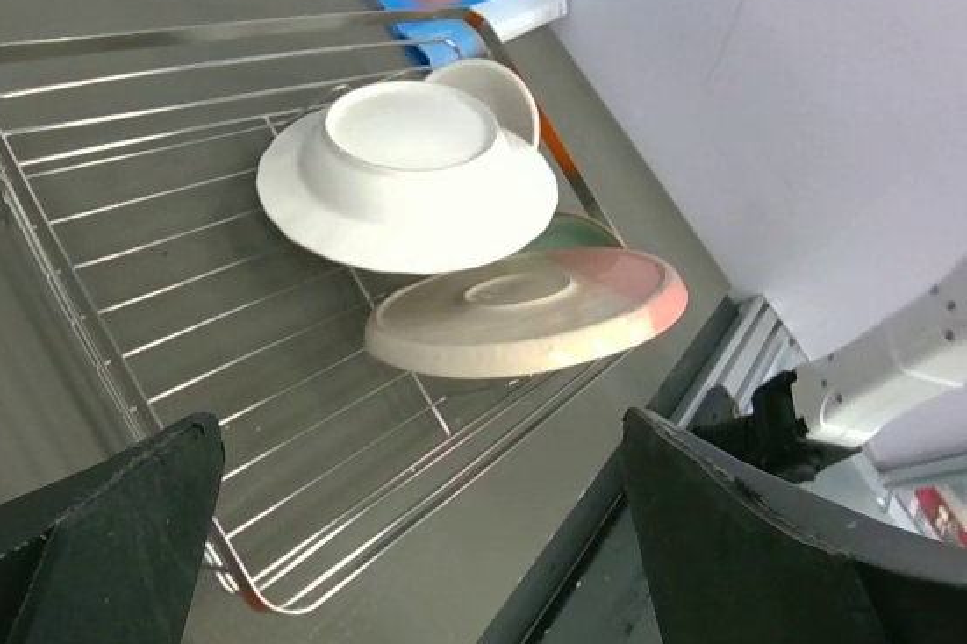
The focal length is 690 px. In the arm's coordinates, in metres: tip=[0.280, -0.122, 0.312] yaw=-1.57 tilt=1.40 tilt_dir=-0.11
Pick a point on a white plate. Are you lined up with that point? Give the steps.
White plate: at (548, 311)
Where the gripper would land if lowered vertically: (140, 592)
Offset right in the picture ~ 0.168 m
Offset up in the picture ~ 0.150 m
Picture right, in the arm's axes = (cos(yaw), sin(yaw)) = (cos(-1.57), sin(-1.57)) = (0.001, -1.000)
Picture up, in the arm's axes = (-sin(yaw), cos(yaw)) = (1.000, 0.001)
Move = offset right * picture right + offset up * picture up = 0.168 * (0.001, -1.000) + 0.150 * (1.000, 0.001) = (0.150, -0.168) m
New position = tip + move = (0.280, -0.122) + (0.150, -0.168) = (0.430, -0.290) m
Length of the move = sqrt(0.150**2 + (-0.168)**2) = 0.225 m
Lined up (within 0.02 m)? 0.225 >= 0.02, so no
